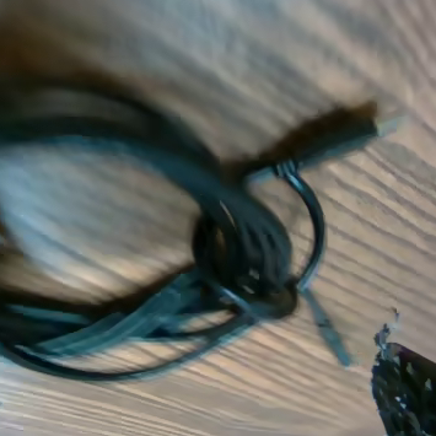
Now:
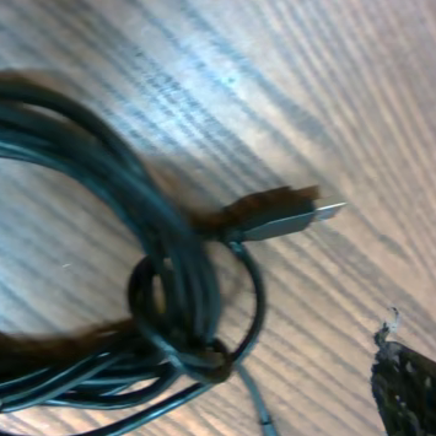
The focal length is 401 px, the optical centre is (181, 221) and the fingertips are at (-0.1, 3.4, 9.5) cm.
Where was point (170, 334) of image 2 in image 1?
[237, 282]
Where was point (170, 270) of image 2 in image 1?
[232, 227]
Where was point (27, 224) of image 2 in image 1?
[78, 190]
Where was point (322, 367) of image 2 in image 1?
[376, 271]
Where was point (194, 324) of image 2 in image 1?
[264, 273]
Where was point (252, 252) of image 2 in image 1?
[307, 180]
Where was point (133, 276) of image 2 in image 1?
[196, 232]
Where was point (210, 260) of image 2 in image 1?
[265, 194]
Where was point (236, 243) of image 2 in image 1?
[290, 175]
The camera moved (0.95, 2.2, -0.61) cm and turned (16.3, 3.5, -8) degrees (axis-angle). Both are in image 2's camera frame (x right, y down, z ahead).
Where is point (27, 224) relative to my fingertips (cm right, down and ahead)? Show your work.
Match in image 1: (78, 190)
Lens distortion: small
With the camera's turn undone = (78, 190) rotated by (-16.3, -3.5, 8) degrees = (47, 289)
Parallax in y = 289 - 224 = 65 px
Pixels from centre = 289 - 221 = 68 px
Depth = (focal length × move down - pixels from centre × move ahead) / parallax = (401 × 2.2 - 68 × (-0.61)) / 65 = (882.2 - (-41.48)) / 65 = 923.68 / 65 = 14.2 cm
Right of the camera = (x - centre x) × depth / focal length = (27 - 181) × 14.2 / 401 = -5.5 cm
Down from the camera = (y - centre y) × depth / focal length = (224 - 221) × 14.2 / 401 = 0.1 cm
Offset = (right, down, depth) - fingertips = (-5.5, 0.1, 14.2) - (-0.1, 3.4, 9.5) = (-5.4, -3.3, 4.7) cm
Between the fingers? no
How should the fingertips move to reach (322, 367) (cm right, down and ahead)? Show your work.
Match in image 1: (376, 271)
Lens distortion: small
With the camera's turn undone = (376, 271) rotated by (-16.3, -3.5, 8) degrees = (345, 419)
Parallax in y = 419 - 367 = 52 px
Pixels from centre = 419 - 221 = 198 px
Depth = (focal length × move down - pixels from centre × move ahead) / parallax = (401 × 2.2 - 198 × (-0.61)) / 52 = (882.2 - (-120.78)) / 52 = 1002.98 / 52 = 19.3 cm
Right of the camera = (x - centre x) × depth / focal length = (322 - 181) × 19.3 / 401 = 6.8 cm
Down from the camera = (y - centre y) × depth / focal length = (367 - 221) × 19.3 / 401 = 7.0 cm
Offset = (right, down, depth) - fingertips = (6.8, 7.0, 19.3) - (-0.1, 3.4, 9.5) = (6.9, 3.6, 9.8) cm
Between the fingers? no
